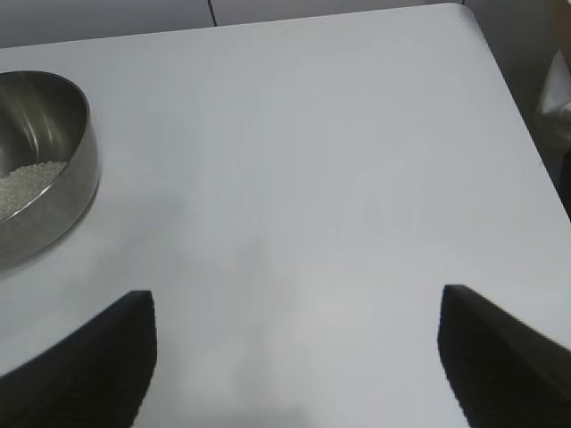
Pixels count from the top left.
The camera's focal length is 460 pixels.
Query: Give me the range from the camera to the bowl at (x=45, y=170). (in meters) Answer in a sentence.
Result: The z-distance from the camera to the bowl at (x=45, y=170) is 0.470 meters.
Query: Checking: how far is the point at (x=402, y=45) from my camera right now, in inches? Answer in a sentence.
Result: The camera is separated from the point at (x=402, y=45) by 22.8 inches.
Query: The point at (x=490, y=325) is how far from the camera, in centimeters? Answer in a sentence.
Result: The distance from the camera to the point at (x=490, y=325) is 9.6 centimeters.
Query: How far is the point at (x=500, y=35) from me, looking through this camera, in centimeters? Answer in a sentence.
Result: The point at (x=500, y=35) sits 67.7 centimeters from the camera.
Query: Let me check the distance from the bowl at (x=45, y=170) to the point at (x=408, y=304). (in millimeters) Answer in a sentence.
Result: In the real scene, the bowl at (x=45, y=170) and the point at (x=408, y=304) are separated by 376 millimeters, point to point.
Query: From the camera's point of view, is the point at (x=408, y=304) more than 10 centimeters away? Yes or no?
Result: yes
